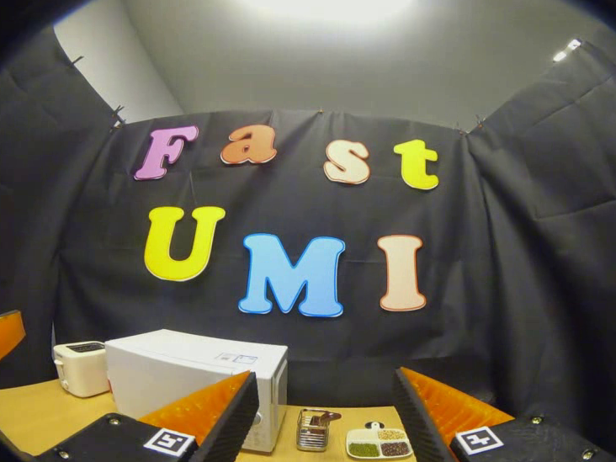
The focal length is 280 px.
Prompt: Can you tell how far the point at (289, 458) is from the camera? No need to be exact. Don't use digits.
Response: fourteen inches

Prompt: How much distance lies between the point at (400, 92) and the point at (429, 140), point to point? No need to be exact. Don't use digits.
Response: sixty inches

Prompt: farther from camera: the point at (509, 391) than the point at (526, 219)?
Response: no

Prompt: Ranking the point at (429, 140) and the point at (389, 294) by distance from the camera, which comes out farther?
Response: the point at (429, 140)

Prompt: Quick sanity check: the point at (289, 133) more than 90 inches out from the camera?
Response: no

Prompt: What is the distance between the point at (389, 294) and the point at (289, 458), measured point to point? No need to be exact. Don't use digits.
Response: twenty-six inches

